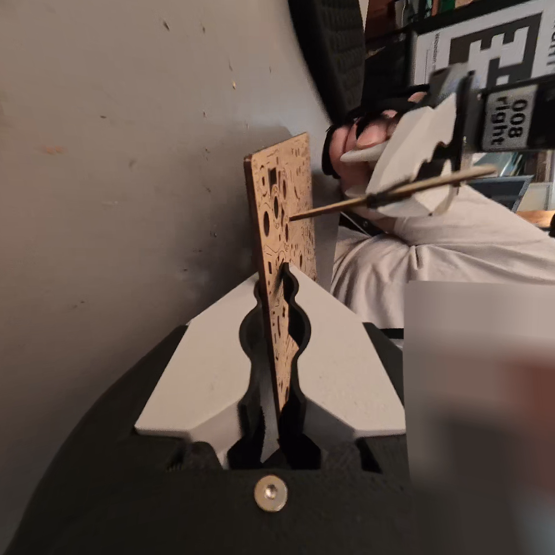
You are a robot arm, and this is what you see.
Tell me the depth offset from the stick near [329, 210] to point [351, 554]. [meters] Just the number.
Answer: -0.121
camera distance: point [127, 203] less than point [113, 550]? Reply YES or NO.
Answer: NO.
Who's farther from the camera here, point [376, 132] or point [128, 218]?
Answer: point [376, 132]
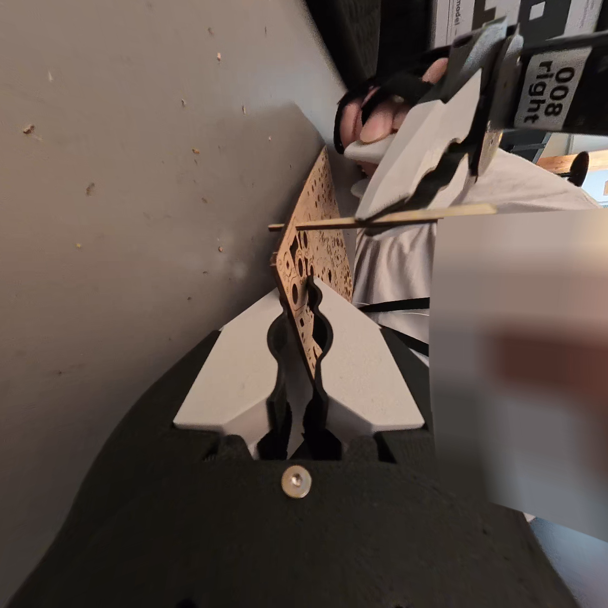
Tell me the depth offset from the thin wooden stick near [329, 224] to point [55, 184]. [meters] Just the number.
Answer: -0.049
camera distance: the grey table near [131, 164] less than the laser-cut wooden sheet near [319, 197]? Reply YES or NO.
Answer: YES.
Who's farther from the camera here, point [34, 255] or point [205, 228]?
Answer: point [205, 228]
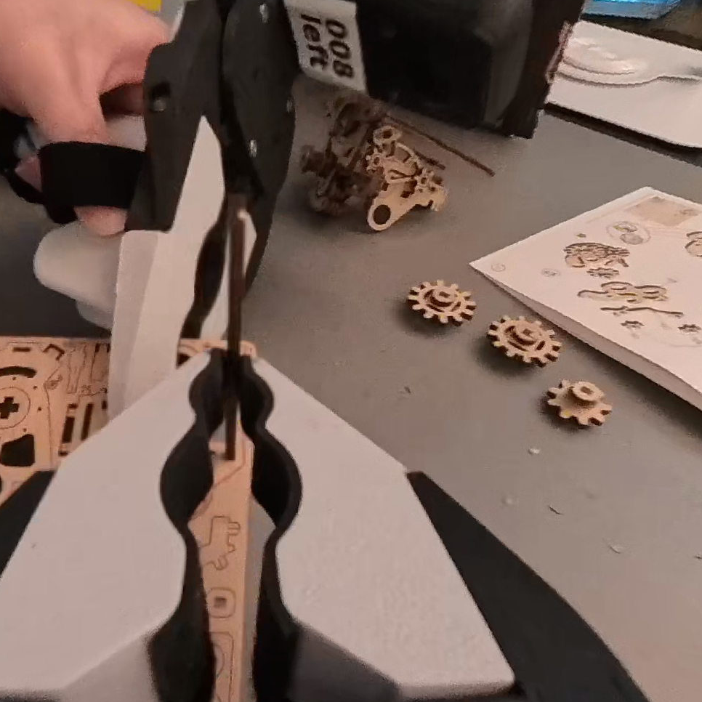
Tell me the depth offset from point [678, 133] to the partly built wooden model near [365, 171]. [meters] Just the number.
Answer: -0.134
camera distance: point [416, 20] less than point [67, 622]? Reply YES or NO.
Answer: NO.
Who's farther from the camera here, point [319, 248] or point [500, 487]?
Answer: point [319, 248]
